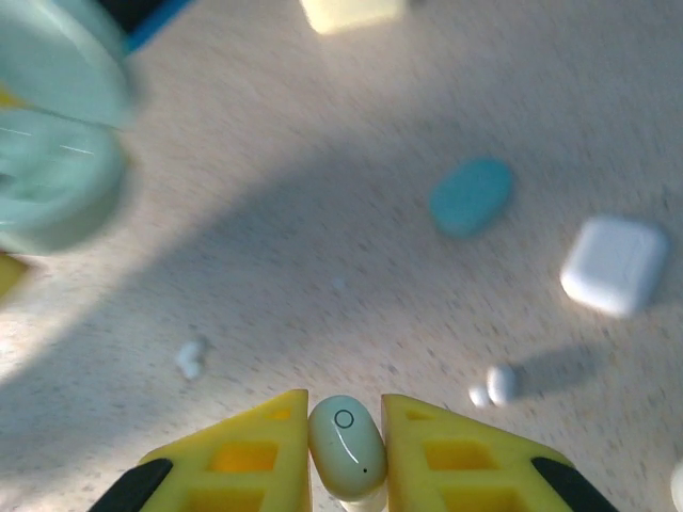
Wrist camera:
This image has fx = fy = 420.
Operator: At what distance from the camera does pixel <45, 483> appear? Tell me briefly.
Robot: Pixel <45, 483> sits about 28.9 cm away.
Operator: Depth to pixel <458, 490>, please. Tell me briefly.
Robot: It's about 5.7 cm away.
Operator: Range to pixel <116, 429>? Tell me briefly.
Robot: I'd say 29.3 cm.
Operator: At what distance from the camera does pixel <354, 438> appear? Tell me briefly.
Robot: I'd say 8.3 cm.
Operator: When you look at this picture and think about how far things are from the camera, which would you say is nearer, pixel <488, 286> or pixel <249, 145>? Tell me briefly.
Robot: Looks like pixel <488, 286>.
